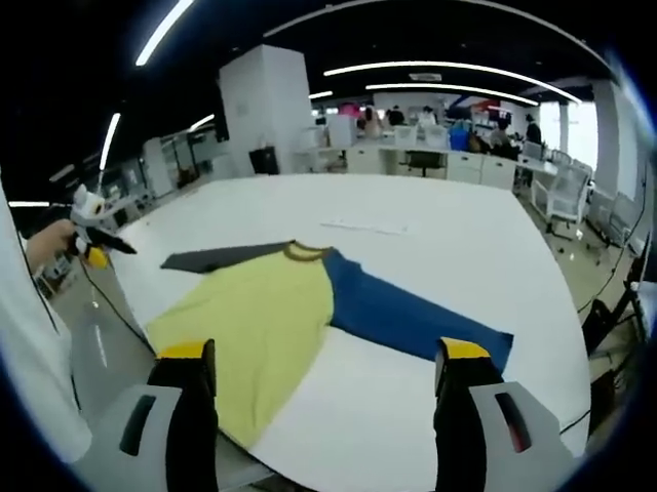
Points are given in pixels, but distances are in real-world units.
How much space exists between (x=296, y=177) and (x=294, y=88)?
2539 millimetres

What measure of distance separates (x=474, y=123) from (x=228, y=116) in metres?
5.634

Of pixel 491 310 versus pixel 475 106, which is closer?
pixel 491 310

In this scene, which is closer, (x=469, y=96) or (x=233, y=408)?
(x=233, y=408)

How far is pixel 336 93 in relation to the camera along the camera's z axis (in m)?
5.704

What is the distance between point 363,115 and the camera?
13.947 ft

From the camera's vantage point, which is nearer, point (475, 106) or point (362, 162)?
point (362, 162)

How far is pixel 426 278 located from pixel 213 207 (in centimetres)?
108.8

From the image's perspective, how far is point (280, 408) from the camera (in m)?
0.226

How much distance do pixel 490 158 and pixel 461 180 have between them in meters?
0.435

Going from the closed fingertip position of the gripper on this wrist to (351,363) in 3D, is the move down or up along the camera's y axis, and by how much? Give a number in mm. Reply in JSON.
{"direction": "down", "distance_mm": 113}

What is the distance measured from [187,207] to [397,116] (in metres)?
6.466

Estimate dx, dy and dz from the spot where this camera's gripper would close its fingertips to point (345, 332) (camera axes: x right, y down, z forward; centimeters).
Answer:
(2.2, 8.3, 20.2)

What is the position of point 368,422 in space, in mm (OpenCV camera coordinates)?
(53, 216, 197)

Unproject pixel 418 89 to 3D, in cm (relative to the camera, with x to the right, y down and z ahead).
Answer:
(284.3, -477.1, 489.3)

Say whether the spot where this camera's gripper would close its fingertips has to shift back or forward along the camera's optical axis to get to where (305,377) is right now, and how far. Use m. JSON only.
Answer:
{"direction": "forward", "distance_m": 0.139}

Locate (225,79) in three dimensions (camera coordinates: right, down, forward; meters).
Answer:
(-1.649, -2.781, 2.540)

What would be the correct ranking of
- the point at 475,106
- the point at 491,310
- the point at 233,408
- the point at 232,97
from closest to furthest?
1. the point at 233,408
2. the point at 491,310
3. the point at 232,97
4. the point at 475,106

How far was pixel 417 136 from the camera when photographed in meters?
2.089

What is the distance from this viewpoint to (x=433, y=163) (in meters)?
2.827

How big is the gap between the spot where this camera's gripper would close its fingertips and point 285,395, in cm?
19.8

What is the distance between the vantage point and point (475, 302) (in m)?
0.321

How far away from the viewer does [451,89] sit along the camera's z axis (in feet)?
14.321

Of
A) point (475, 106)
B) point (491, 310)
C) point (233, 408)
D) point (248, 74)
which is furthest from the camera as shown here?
point (475, 106)

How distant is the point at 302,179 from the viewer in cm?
123.7

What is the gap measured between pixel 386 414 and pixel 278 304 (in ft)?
0.904

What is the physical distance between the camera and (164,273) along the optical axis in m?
0.557
